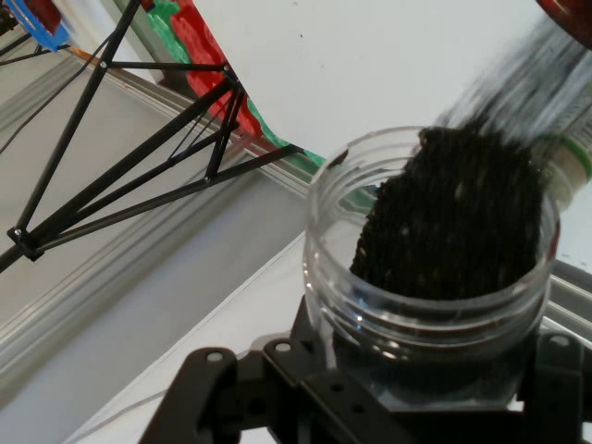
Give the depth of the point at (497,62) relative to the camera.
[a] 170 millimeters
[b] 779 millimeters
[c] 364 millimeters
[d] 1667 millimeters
[c] 364 millimeters
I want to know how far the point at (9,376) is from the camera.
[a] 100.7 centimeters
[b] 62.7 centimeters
[a] 100.7 centimeters
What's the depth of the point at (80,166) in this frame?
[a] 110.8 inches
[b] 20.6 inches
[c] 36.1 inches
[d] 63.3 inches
[d] 63.3 inches
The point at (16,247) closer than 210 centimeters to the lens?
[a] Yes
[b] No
[a] Yes
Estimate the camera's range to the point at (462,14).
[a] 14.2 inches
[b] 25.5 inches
[a] 14.2 inches
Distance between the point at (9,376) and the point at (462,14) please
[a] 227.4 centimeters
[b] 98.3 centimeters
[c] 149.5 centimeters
[b] 98.3 centimeters
